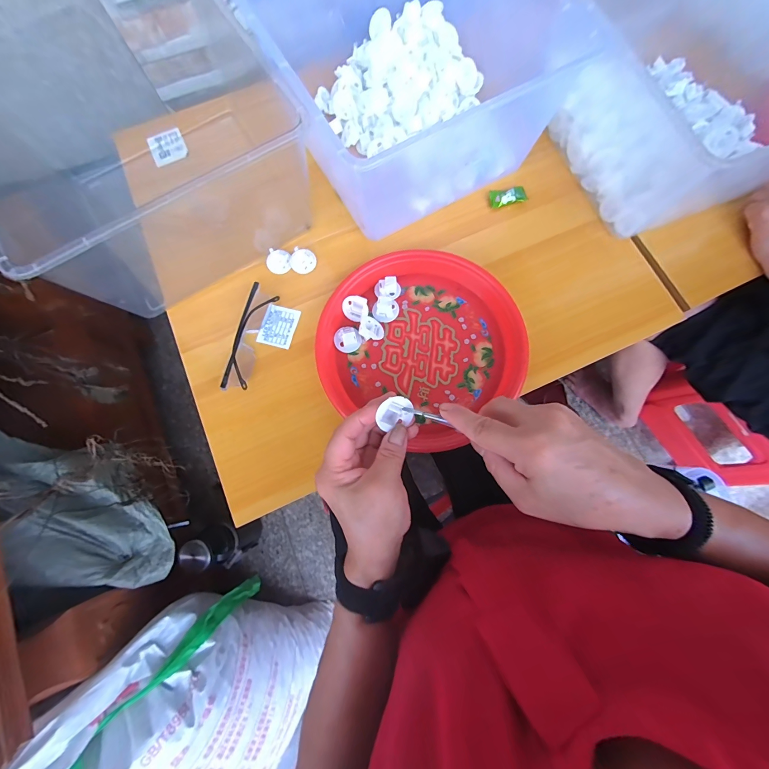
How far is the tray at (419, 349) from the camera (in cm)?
38.6
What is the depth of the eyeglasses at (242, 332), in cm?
39.4
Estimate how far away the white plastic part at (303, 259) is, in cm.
42.8
